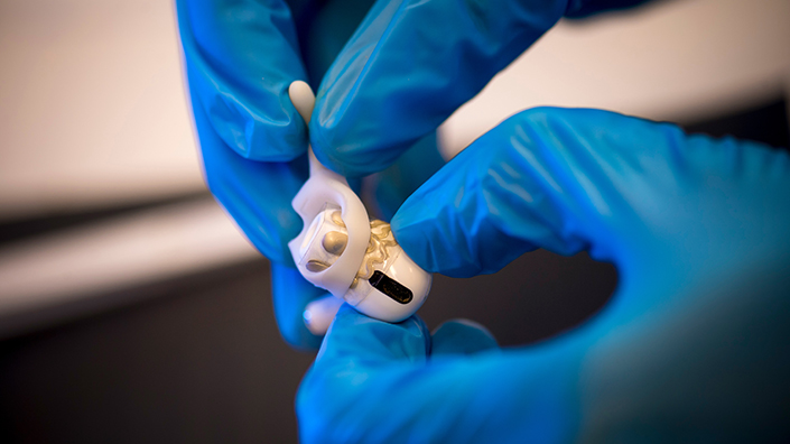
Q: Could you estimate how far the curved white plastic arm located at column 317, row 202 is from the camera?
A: 92 millimetres
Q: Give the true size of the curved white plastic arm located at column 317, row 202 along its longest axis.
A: 38 millimetres
